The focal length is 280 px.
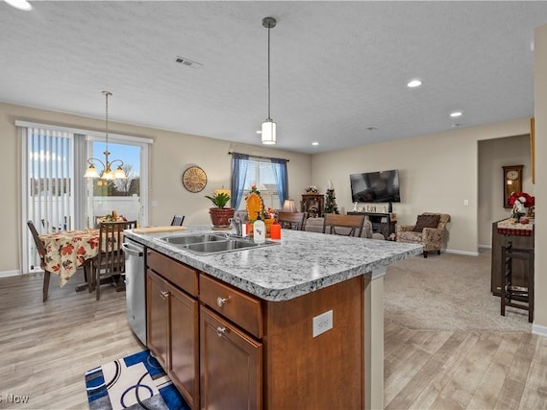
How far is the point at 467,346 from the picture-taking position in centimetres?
215

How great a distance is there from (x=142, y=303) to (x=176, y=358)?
0.67m

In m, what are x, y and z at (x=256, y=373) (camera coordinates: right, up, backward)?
(-0.06, -0.61, -1.01)

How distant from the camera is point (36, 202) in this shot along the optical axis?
4.46 metres

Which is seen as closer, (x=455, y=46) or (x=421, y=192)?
(x=455, y=46)

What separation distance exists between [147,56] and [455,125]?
542 centimetres

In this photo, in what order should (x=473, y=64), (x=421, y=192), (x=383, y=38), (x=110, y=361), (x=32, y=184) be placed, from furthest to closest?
1. (x=421, y=192)
2. (x=32, y=184)
3. (x=473, y=64)
4. (x=383, y=38)
5. (x=110, y=361)

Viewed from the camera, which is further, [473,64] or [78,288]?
[78,288]

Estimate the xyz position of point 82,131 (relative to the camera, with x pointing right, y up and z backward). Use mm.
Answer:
(-3187, 1236, -4760)

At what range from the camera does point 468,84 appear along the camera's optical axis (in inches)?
133

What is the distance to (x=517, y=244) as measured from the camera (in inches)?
120

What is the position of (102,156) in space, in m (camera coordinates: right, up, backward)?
(-3.06, 0.86, -5.10)

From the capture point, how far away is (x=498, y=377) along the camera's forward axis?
1.76m

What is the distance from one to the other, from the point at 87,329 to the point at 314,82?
11.5ft

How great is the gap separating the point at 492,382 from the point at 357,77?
3.06 metres

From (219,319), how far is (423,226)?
226 inches

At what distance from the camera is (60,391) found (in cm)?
179

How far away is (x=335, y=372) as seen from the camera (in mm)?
1214

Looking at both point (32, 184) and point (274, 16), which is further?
point (32, 184)

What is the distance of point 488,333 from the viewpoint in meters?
2.34

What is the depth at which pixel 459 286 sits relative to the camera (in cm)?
360

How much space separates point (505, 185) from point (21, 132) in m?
9.06

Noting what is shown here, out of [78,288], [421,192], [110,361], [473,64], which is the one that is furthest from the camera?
[421,192]
